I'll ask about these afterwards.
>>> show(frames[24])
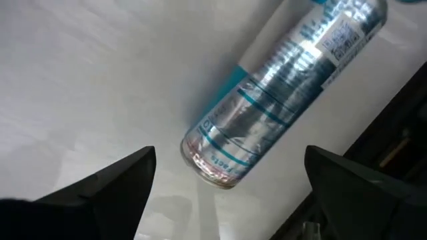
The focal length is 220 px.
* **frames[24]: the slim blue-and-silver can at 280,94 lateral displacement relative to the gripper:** 28 mm right.
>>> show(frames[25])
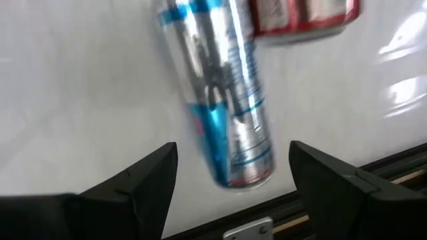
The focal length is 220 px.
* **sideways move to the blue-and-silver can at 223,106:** 4 mm left.
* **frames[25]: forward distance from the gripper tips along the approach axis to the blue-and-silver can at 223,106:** 25 mm.
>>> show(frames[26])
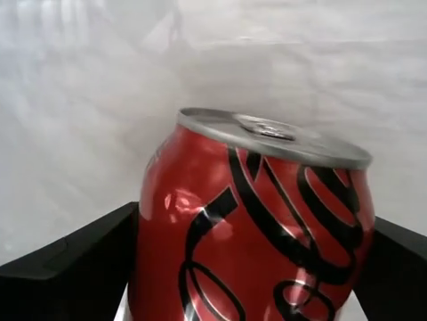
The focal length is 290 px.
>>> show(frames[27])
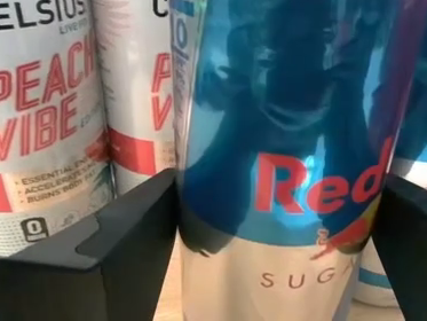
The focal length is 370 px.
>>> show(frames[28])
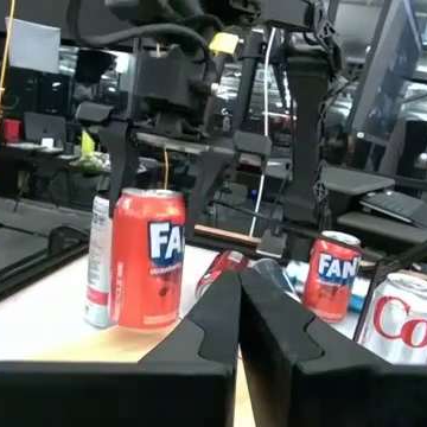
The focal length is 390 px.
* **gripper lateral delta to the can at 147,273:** 55 mm left.
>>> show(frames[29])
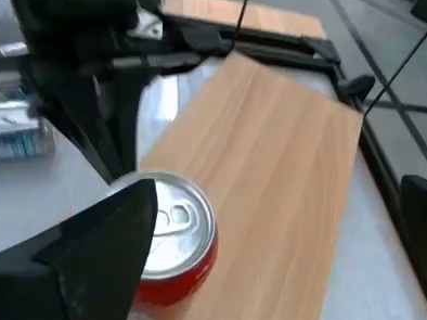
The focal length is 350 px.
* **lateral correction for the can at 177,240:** 41 mm left.
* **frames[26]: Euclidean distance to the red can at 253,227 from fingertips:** 37 mm.
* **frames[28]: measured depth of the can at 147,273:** 333 mm.
